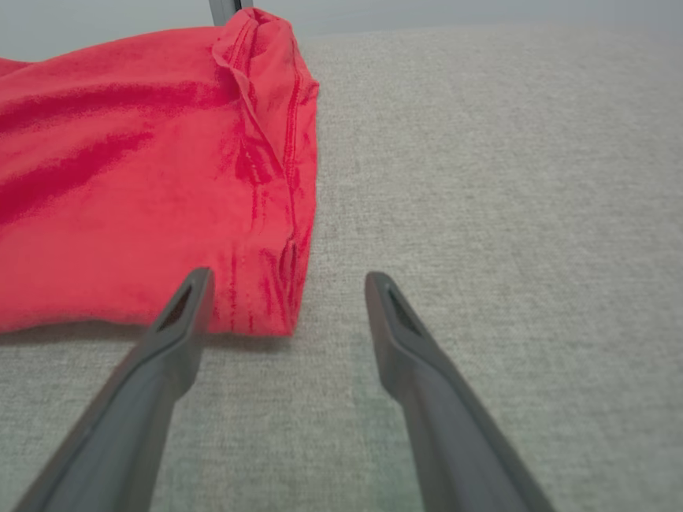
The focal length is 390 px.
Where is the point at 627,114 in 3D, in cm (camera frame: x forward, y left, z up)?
(21.6, -14.9, 7.4)

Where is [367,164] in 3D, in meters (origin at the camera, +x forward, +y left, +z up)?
(0.181, -0.011, 0.042)

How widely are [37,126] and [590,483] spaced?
0.261m

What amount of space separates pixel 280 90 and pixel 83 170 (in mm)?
108

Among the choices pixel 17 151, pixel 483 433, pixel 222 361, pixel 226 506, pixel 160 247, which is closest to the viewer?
pixel 483 433

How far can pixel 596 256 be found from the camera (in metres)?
0.149

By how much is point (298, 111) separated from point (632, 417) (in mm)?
186

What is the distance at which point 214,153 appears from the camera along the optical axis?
0.182 metres

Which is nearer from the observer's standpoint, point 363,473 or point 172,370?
point 172,370

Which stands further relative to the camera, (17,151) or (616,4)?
(616,4)

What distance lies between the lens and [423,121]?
20.7 cm

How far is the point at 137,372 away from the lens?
68 mm

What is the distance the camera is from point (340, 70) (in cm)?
25.5

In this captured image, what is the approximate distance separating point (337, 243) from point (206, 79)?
13.4 centimetres

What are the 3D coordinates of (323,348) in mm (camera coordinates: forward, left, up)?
(121, 6, -29)

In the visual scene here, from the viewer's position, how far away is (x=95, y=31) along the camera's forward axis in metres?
0.543

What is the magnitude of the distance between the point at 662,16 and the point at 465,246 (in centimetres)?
69.2

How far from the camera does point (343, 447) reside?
0.104 m

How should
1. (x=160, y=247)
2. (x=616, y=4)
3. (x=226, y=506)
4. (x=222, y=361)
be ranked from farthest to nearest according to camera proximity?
1. (x=616, y=4)
2. (x=160, y=247)
3. (x=222, y=361)
4. (x=226, y=506)

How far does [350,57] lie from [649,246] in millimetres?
211

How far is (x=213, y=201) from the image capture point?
0.526 ft

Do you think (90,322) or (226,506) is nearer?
(226,506)

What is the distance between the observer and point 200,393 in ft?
0.362
